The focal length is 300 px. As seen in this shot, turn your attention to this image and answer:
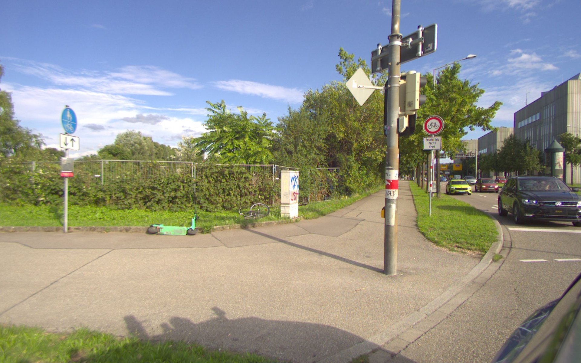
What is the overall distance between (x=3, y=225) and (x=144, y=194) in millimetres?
4674

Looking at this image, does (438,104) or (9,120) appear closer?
(438,104)

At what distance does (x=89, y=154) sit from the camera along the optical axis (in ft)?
130

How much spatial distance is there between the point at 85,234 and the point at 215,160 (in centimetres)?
775

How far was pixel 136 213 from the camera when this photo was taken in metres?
9.36

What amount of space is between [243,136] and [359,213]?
6.43 m

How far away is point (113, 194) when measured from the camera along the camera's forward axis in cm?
1180

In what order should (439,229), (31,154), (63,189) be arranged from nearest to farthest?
(439,229), (63,189), (31,154)

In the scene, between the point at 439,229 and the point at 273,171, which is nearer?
the point at 439,229

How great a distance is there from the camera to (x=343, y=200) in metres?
15.5

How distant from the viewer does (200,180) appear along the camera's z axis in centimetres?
1219

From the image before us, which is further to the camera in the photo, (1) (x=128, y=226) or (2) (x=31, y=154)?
(2) (x=31, y=154)

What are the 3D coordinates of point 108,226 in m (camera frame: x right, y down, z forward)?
(-4.22, 1.11, 7.10)

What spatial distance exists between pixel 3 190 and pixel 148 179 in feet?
29.2

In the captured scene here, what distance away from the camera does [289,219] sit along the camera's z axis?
898 centimetres

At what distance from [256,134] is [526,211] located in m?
10.9

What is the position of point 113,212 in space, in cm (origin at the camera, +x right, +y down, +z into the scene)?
(-579, 113, 1007)

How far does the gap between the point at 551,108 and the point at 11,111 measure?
4300 inches

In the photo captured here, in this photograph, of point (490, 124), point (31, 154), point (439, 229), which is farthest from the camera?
point (490, 124)

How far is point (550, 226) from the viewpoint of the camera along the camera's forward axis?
9.56 m

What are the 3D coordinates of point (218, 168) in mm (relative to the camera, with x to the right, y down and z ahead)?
(-2795, -373, 12235)

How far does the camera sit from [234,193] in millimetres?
12572

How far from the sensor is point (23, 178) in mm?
12277
